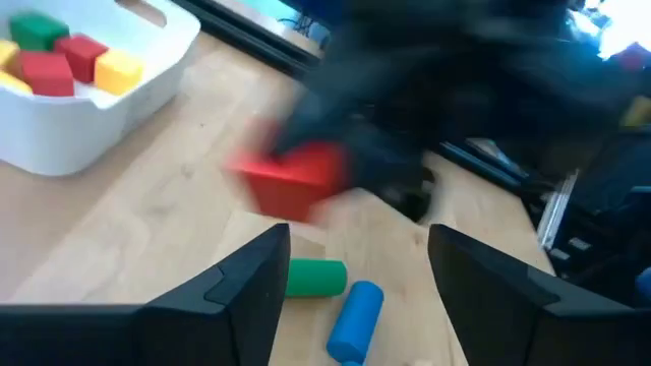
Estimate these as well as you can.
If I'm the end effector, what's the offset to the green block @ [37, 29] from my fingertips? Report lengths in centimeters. left: 26.1 centimeters / up: 8.6 centimeters / forward: 21.2 centimeters
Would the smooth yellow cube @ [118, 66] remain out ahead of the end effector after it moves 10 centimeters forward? yes
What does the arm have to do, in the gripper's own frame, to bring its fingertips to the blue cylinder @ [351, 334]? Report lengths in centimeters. right: 0.7 centimeters / down: 13.0 centimeters / forward: 9.4 centimeters
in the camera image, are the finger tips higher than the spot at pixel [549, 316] yes
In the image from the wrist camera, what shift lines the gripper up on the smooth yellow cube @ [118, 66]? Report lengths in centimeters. left: 20.4 centimeters / up: 5.7 centimeters
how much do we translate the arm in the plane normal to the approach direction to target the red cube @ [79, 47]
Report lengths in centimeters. left: 23.5 centimeters / up: 7.3 centimeters
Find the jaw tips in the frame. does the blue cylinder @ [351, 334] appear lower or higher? lower
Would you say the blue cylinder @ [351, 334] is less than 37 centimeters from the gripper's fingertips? yes
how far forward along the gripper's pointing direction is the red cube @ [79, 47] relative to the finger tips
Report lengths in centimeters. approx. 22.1 centimeters
